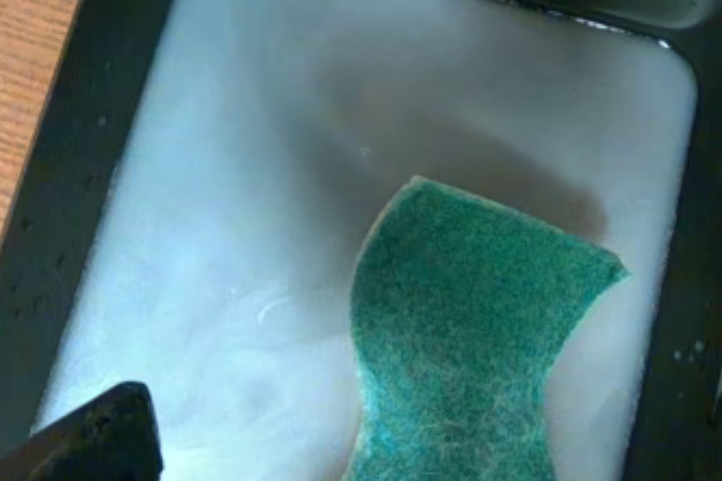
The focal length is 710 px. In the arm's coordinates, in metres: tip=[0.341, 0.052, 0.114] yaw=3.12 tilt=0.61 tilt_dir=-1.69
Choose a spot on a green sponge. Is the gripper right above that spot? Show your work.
Green sponge: at (478, 289)
Spot straight below the gripper: (402, 354)
Error right in the image ≈ 0.020 m
Error up in the image ≈ 0.016 m
Image right, in the arm's axes = (cos(yaw), sin(yaw)) = (cos(3.12), sin(3.12)) = (-1.000, 0.022)
Image up, in the arm's axes = (-sin(yaw), cos(yaw)) = (-0.022, -1.000)
Move = error right × image right + error up × image up = 0.020 × (-1.000, 0.022) + 0.016 × (-0.022, -1.000) = (-0.020, -0.016) m
Target = tip + move = (0.341, 0.052) + (-0.020, -0.016) = (0.321, 0.036) m
Distance to move = √((-0.020)² + (-0.016)²) = 0.026 m
Lined up (within 0.02 m)? 0.026 ≥ 0.02, so no
